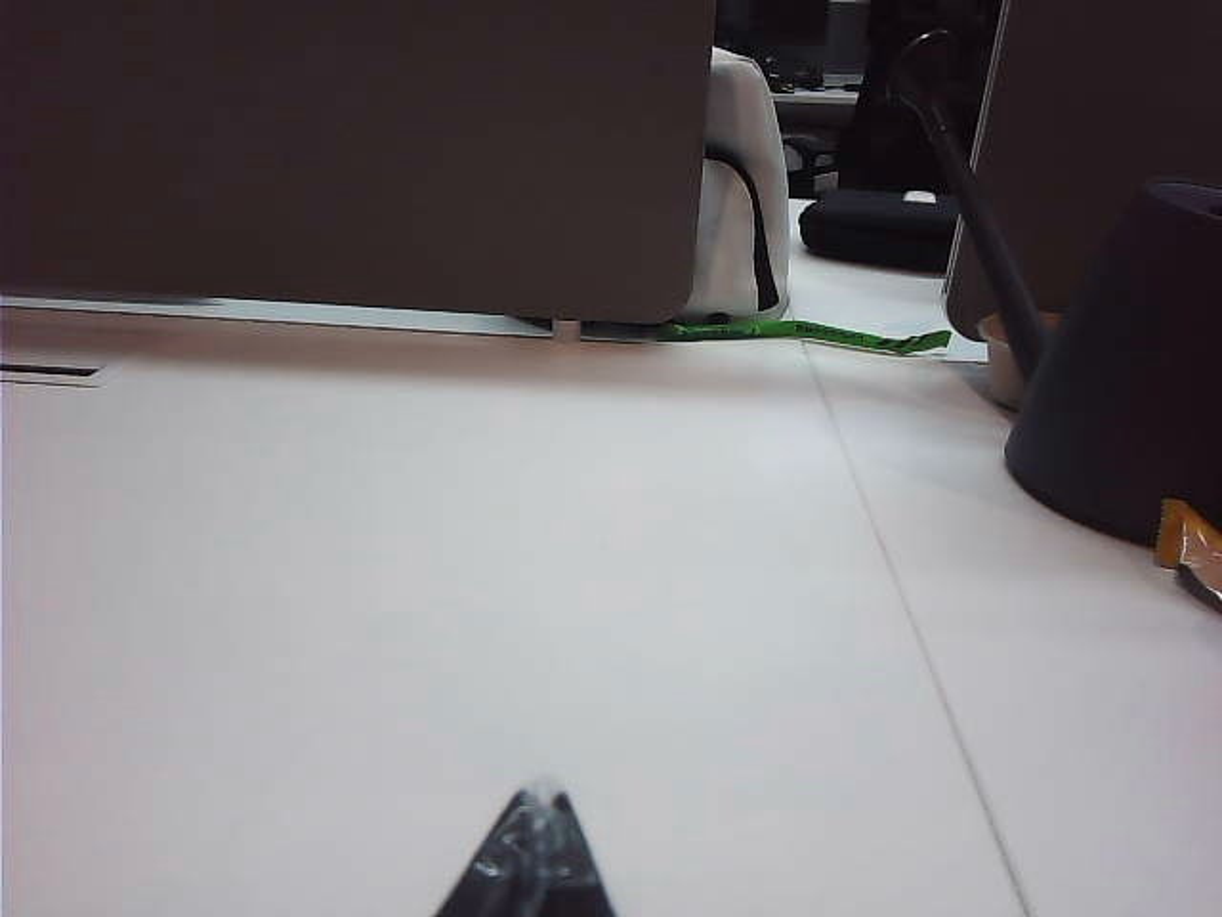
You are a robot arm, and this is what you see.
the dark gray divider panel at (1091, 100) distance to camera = 60.8 cm
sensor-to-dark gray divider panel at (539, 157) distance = 65.1 cm
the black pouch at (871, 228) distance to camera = 100.1 cm
